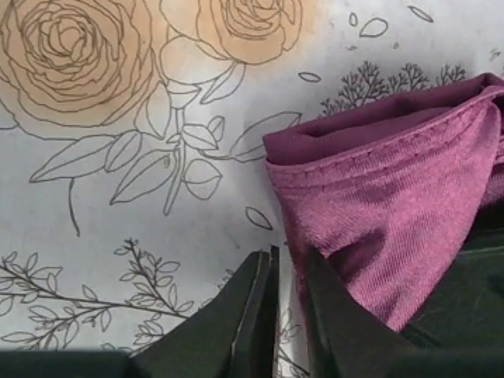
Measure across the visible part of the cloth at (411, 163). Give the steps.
Real span ≈ 4.4 cm
Edge pixels: (392, 96), (442, 273)
Span in the image = √((442 − 392)² + (273 − 96)²) = 184 px
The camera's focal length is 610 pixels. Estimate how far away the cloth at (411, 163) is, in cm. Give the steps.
Distance from the camera = focal length × real span ÷ span in the image = 610 × 4.4 ÷ 184 = 14.6 cm
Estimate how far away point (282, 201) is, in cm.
13.8
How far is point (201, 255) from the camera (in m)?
0.146
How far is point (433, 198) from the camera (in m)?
0.139
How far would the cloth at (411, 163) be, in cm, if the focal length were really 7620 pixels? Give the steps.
Distance from the camera = focal length × real span ÷ span in the image = 7620 × 4.4 ÷ 184 = 182.2 cm
